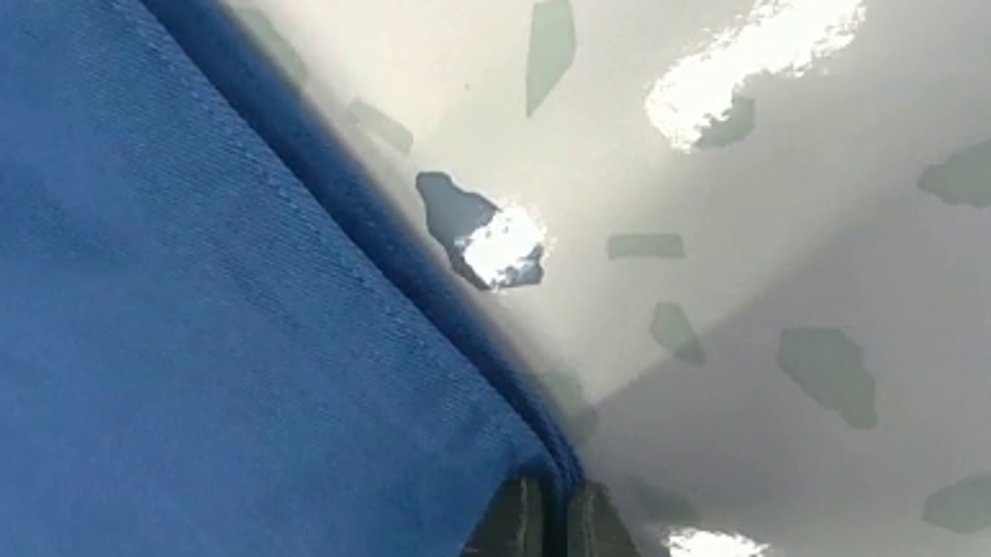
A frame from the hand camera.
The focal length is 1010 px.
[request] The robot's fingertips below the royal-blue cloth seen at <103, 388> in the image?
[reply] Yes.
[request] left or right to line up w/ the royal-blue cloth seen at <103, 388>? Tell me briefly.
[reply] Compared with the jaws, the royal-blue cloth seen at <103, 388> is off to the left.
